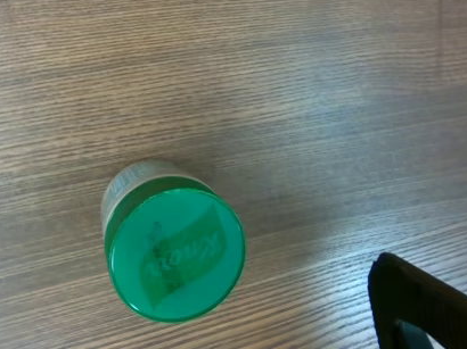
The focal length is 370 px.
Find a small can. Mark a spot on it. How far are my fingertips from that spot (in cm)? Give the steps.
Where the fingertips would meet: at (177, 275), depth ≈ 9.5 cm
Small can: at (171, 224), depth ≈ 17.0 cm
Forward = object depth - fingertip depth = 17.0 - 9.5 = 7.5 cm
Right of the fingertips ≈ -0.3 cm
Down from the fingertips ≈ 0.3 cm
Total distance = √(forward² + right² + down²) = √(7.5² + (-0.3)² + 0.3²) = 7.5 cm
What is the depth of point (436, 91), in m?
0.295
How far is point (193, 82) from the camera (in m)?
0.249
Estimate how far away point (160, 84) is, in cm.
24.5
